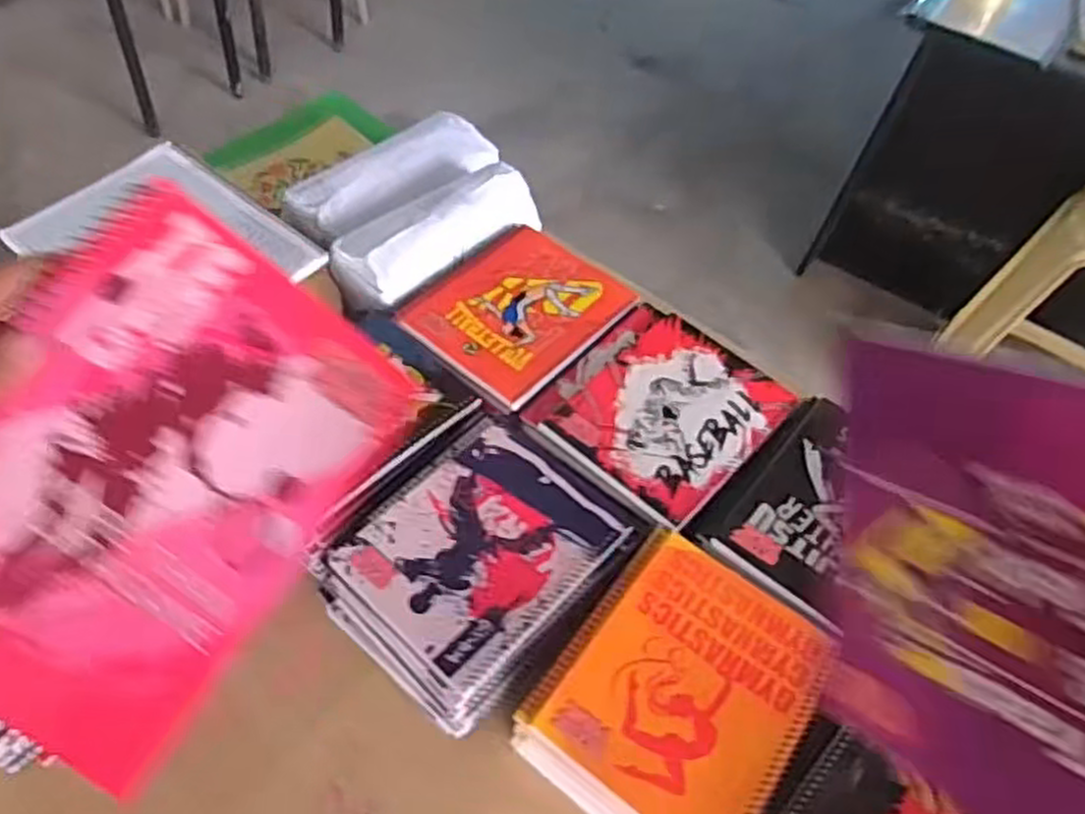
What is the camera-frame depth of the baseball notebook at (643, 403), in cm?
70.2
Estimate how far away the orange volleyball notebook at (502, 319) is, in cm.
77.6
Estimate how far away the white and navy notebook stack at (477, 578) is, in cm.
64.0
